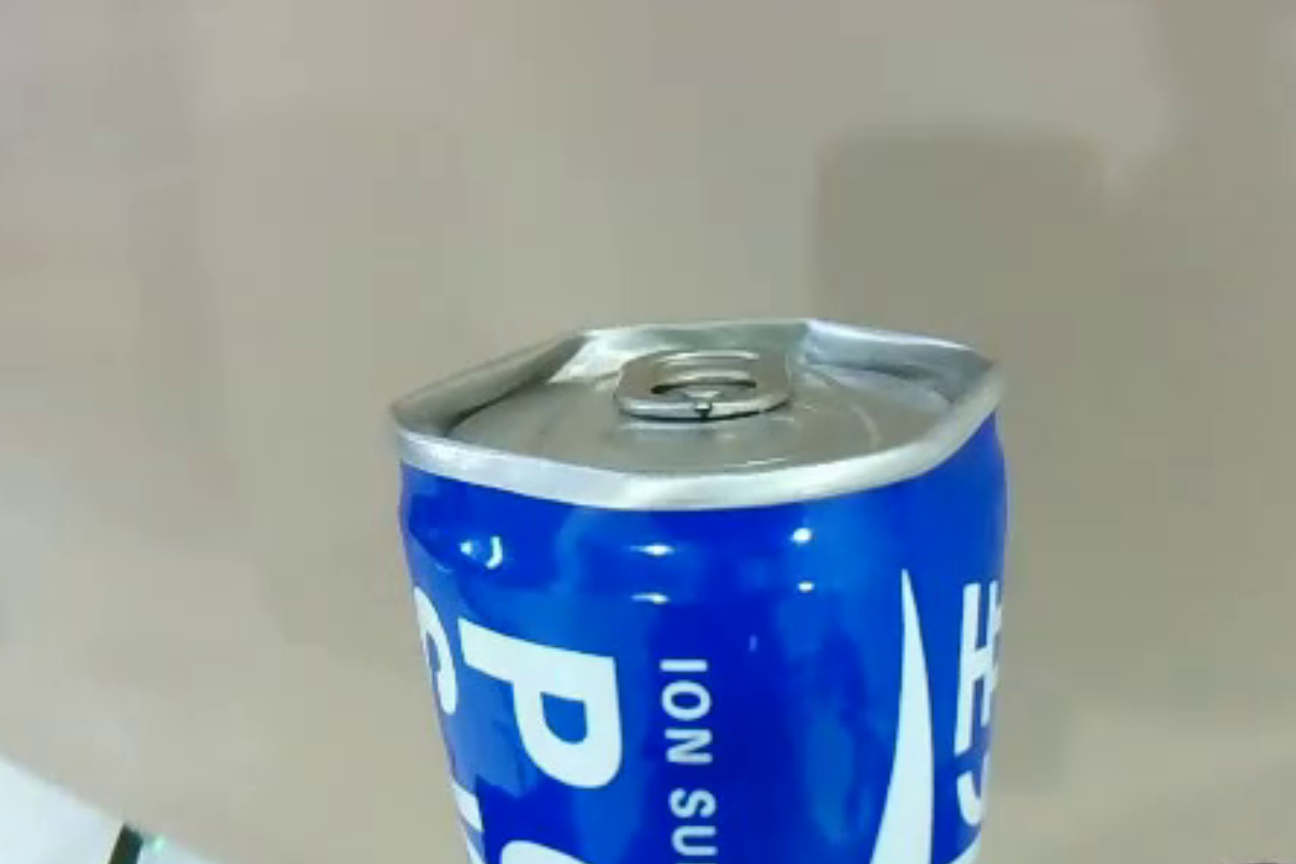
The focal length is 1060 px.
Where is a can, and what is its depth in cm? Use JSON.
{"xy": [710, 544], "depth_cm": 7.5}
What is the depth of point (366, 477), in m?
0.257
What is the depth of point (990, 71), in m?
0.173
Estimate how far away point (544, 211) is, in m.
0.212
